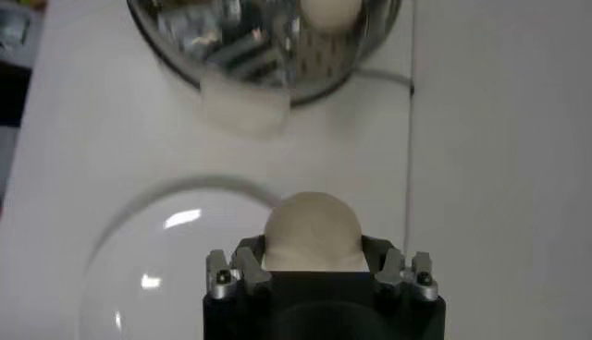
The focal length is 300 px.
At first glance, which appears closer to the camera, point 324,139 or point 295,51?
point 295,51

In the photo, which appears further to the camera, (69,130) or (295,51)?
(69,130)

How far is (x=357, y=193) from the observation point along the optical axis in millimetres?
517

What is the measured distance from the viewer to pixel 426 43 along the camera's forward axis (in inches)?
21.78

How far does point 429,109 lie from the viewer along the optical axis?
0.539 meters

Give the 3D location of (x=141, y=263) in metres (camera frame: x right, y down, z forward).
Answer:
(-0.218, 0.128, 0.417)

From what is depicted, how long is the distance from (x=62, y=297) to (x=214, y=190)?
23.8cm

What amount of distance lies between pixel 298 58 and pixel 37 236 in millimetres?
409

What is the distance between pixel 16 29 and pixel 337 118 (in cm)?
100.1

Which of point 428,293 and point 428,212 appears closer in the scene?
point 428,293

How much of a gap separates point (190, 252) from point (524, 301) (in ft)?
1.399

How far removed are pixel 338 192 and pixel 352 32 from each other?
0.834 ft

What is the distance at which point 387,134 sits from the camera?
0.543 meters

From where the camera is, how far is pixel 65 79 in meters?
0.423

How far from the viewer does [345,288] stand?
14.8cm

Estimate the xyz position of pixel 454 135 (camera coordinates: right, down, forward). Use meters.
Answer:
(0.243, -0.056, 0.472)

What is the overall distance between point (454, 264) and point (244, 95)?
38.9cm

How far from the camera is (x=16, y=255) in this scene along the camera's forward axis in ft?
1.273

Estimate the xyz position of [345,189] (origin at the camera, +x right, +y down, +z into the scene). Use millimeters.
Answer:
(78, 31, 512)

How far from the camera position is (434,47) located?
1.745ft

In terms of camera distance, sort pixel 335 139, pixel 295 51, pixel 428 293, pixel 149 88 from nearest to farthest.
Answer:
pixel 428 293, pixel 295 51, pixel 149 88, pixel 335 139

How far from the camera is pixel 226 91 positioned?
275mm

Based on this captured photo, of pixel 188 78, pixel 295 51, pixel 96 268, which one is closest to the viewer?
pixel 188 78
